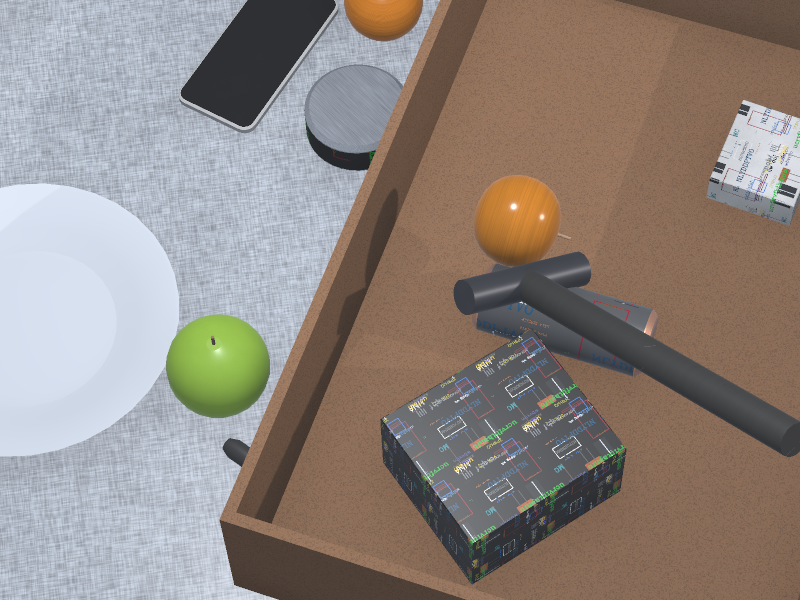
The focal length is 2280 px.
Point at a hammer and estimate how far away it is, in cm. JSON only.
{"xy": [626, 343], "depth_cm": 160.2}
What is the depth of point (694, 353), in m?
1.747
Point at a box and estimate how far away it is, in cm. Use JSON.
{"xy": [760, 164], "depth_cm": 179.2}
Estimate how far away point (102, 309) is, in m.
1.776
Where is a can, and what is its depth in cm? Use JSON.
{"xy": [350, 114], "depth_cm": 182.2}
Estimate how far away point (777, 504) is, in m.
1.685
